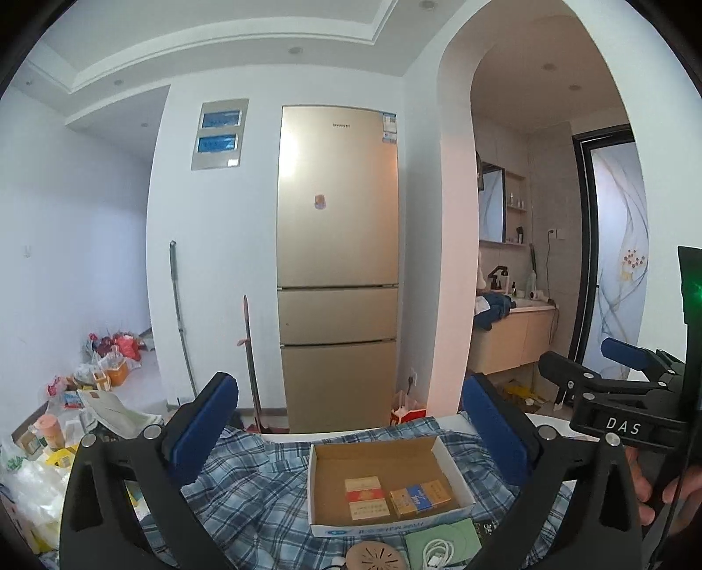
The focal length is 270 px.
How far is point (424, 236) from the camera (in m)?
1.437
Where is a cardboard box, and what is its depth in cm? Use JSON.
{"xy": [400, 464], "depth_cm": 42.5}
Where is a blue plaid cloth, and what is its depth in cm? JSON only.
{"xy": [247, 495], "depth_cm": 31.1}
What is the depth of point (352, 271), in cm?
112.3
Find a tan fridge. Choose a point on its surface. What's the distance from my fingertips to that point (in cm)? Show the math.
Where the fingertips would meet: at (350, 366), depth ≈ 13.1 cm
Tan fridge: at (337, 171), depth ≈ 104.0 cm
Ahead = object depth - fingertip depth = 104.0 - 13.1 = 90.9 cm
Right of the fingertips ≈ -5.5 cm
Down from the fingertips ≈ -55.5 cm
Total distance = sqrt(ahead^2 + right^2 + down^2) = sqrt(90.9^2 + (-5.5)^2 + (-55.5)^2) = 106.6 cm
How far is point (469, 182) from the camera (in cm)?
124.5
